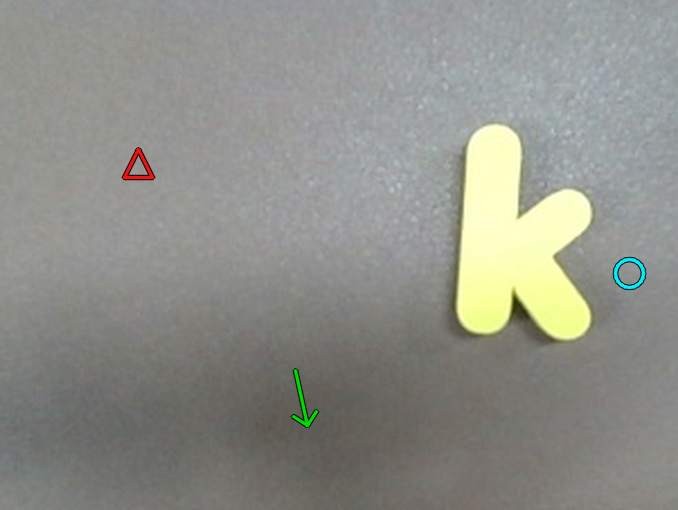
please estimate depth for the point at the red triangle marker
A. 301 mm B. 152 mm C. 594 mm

B.

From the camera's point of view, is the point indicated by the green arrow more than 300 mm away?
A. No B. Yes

A.

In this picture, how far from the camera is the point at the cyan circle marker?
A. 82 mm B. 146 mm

B.

